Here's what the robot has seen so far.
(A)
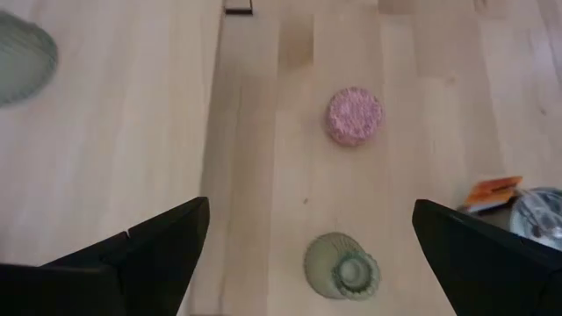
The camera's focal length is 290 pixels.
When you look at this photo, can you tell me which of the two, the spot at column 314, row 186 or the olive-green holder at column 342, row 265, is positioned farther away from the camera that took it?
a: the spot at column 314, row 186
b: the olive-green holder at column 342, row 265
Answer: a
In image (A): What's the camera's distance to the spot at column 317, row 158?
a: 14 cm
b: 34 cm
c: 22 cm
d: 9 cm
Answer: b
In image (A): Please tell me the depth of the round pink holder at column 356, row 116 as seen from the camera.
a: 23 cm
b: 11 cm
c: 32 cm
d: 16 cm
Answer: c
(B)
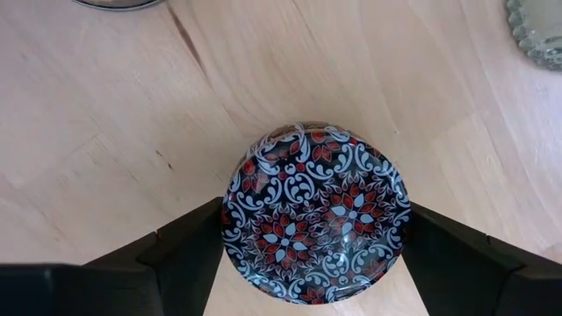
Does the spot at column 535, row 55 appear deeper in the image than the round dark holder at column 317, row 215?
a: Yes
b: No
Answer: a
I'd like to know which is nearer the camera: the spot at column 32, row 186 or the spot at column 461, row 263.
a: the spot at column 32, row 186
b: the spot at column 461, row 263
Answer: b
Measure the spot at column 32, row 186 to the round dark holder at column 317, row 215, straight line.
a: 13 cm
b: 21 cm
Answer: a
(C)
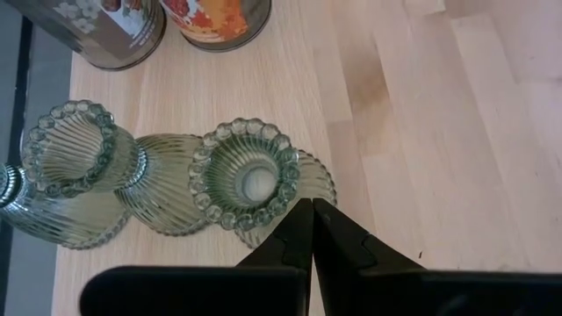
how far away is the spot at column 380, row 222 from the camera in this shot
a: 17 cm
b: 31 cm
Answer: b
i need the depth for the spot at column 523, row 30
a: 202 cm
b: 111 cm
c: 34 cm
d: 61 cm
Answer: c
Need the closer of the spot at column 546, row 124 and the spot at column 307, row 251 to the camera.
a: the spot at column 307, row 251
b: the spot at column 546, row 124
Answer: a
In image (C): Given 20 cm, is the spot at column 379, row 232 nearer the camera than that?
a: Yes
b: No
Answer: b
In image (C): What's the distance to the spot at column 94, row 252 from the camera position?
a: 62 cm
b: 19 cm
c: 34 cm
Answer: b
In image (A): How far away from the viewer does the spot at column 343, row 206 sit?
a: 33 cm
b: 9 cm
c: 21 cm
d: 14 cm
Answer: a
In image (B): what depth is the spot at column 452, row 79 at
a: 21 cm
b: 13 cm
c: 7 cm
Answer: b
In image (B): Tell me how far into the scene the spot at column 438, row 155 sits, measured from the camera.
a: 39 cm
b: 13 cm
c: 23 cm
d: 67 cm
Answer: b
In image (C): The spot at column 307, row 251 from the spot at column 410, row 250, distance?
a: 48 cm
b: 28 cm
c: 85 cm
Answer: b
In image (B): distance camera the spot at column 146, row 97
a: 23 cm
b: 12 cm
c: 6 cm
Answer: b
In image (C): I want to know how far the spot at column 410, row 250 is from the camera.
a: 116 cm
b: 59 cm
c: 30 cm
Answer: c
